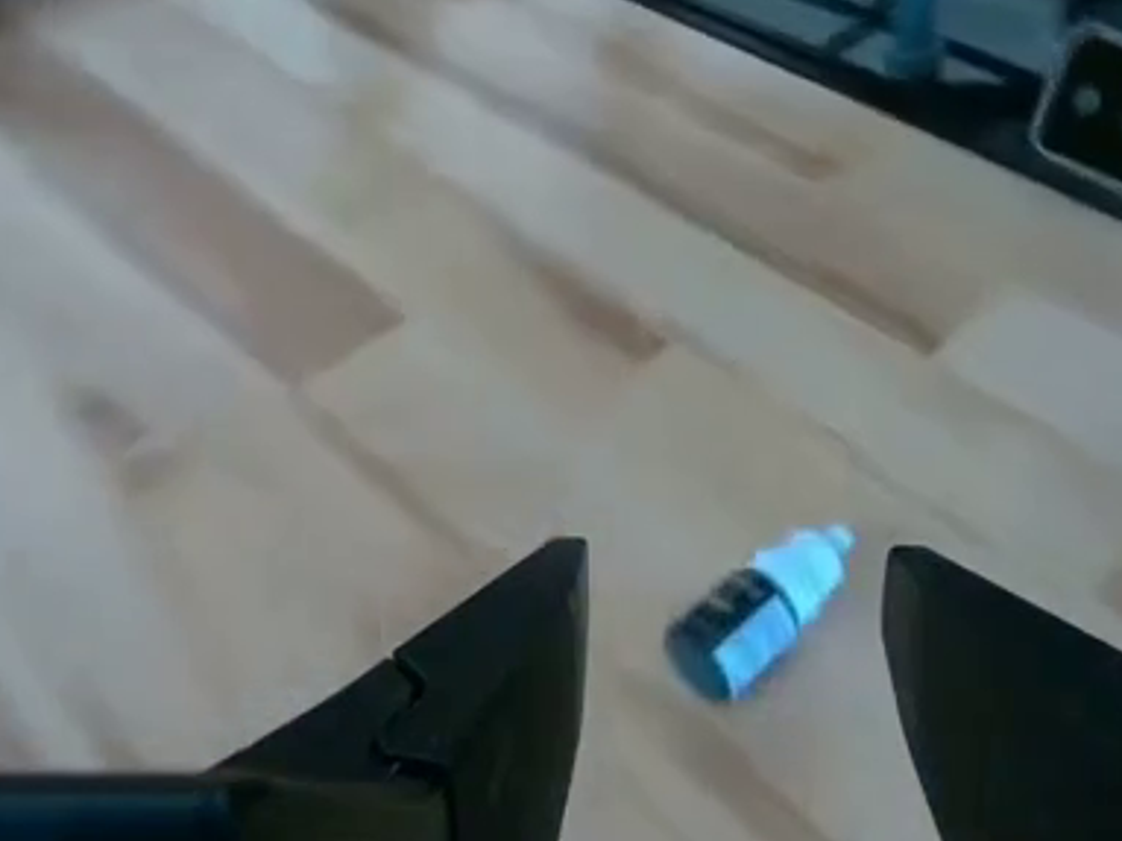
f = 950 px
Depth to the lone fallen small bottle, please.
A. 1442 millimeters
B. 405 millimeters
C. 215 millimeters
D. 764 millimeters
C
What does the lone fallen small bottle measure across (mm)?
21 millimeters
